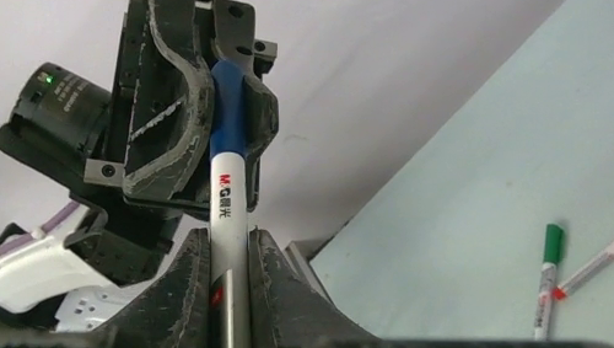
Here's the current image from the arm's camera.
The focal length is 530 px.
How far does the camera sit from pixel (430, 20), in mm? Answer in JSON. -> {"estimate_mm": 763}
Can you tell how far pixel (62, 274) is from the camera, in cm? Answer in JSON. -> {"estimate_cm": 40.1}
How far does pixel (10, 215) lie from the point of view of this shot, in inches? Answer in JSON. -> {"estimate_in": 27.2}
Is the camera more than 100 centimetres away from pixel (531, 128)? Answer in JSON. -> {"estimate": false}
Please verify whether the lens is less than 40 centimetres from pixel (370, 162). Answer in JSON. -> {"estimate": false}
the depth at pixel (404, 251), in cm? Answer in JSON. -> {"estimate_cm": 64.4}
